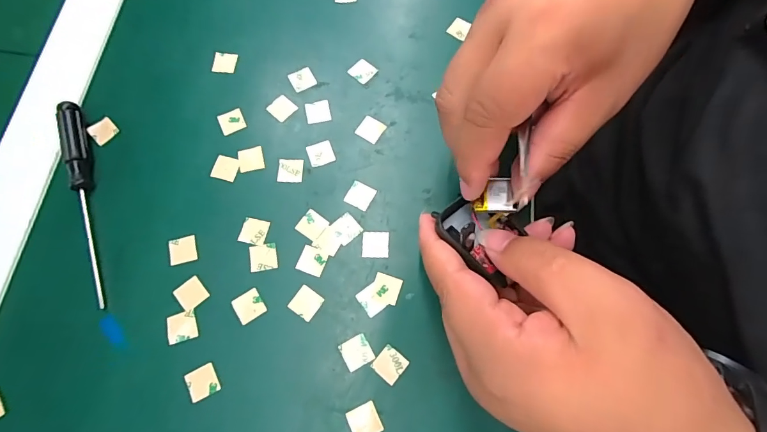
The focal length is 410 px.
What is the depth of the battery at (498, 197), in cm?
20.7
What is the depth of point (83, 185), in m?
0.234
